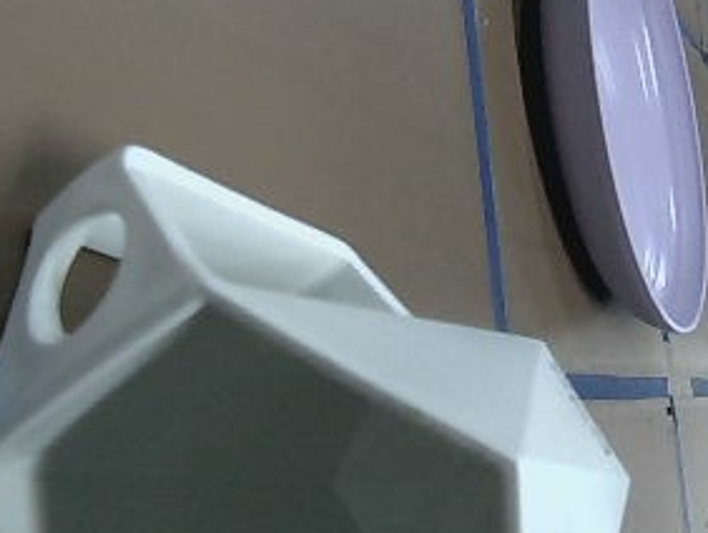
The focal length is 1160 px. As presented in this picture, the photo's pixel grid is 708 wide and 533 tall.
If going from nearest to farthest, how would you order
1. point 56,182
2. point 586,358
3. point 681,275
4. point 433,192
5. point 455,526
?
1. point 455,526
2. point 56,182
3. point 433,192
4. point 586,358
5. point 681,275

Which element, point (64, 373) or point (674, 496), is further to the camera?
point (674, 496)

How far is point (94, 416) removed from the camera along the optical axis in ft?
0.500

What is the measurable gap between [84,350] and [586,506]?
71 millimetres

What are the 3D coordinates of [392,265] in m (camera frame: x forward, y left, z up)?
(0.295, -0.010, 0.000)

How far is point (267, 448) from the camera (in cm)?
14.1

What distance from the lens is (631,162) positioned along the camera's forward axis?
531mm

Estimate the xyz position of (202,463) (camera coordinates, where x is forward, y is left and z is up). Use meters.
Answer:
(0.146, 0.019, -0.025)

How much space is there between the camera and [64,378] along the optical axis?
0.153 m

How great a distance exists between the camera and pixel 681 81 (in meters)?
0.570

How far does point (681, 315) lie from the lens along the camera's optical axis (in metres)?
0.499

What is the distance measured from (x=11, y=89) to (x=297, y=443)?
77 mm

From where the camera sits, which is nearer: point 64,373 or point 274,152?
point 64,373

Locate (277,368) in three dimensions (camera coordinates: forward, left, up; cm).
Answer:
(13.9, 0.9, -1.2)

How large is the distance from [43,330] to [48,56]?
1.91 inches

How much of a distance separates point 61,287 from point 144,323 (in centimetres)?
3.5

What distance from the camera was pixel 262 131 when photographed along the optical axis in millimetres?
245

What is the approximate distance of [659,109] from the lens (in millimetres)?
571

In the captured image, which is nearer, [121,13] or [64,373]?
[64,373]

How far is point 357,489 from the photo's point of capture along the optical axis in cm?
13.6

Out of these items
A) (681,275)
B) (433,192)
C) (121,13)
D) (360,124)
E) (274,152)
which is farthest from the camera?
(681,275)

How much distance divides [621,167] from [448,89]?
19.1 cm

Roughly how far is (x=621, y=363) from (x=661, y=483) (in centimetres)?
7.5
